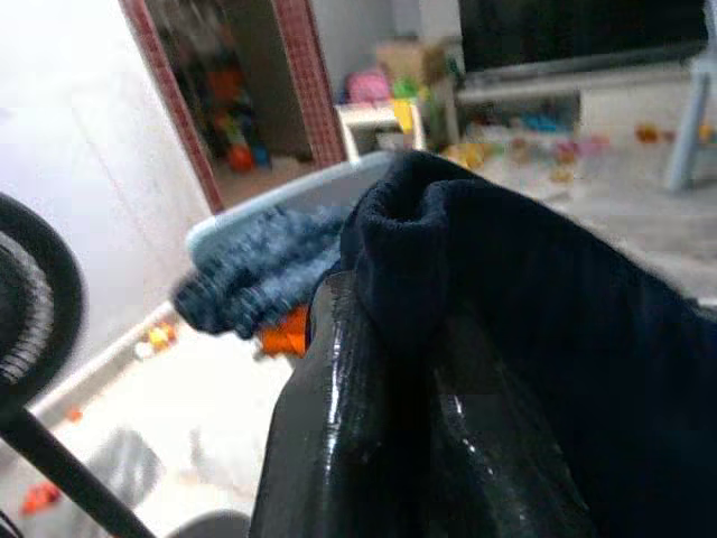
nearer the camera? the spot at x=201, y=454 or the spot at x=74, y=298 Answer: the spot at x=74, y=298
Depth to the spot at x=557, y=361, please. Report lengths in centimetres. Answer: 10.6 cm
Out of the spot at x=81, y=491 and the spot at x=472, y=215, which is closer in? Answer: the spot at x=472, y=215
